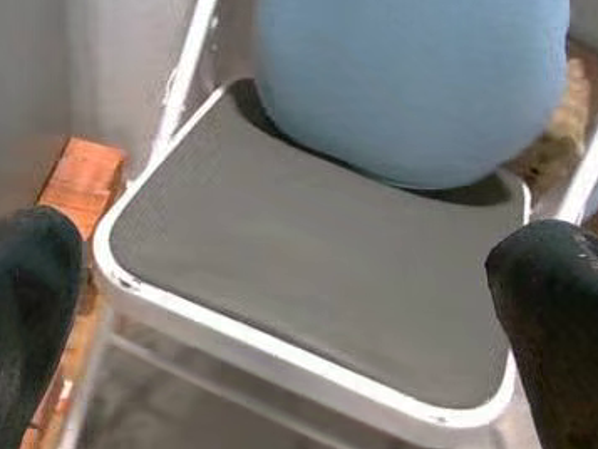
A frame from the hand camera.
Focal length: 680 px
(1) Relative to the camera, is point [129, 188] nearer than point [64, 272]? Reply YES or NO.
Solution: NO
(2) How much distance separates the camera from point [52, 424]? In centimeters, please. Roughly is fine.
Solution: roughly 85 cm
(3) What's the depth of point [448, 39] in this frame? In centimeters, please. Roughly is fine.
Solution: roughly 61 cm
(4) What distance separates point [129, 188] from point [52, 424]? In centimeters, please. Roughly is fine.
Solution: roughly 39 cm
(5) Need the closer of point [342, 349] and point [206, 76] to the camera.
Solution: point [342, 349]
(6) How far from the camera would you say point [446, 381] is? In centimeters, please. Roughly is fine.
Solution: roughly 55 cm
